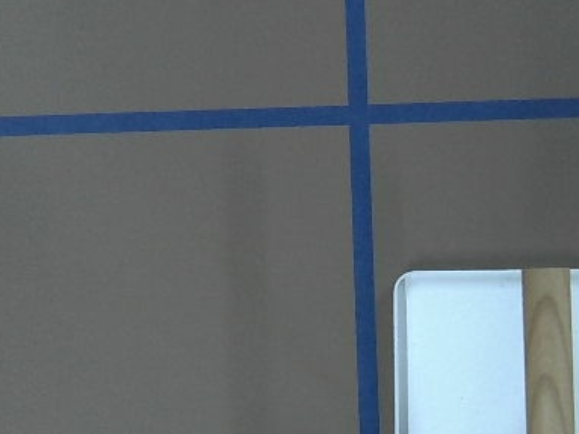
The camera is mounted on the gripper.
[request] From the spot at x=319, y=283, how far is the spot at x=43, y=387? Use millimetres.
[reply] 149 mm
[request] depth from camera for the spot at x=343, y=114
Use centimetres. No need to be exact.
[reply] 36 cm
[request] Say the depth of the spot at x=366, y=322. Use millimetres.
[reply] 351 mm
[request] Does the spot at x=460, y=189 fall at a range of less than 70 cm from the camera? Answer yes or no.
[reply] Yes
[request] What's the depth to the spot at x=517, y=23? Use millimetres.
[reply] 360 mm
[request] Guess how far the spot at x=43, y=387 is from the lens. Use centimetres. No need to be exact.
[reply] 36 cm
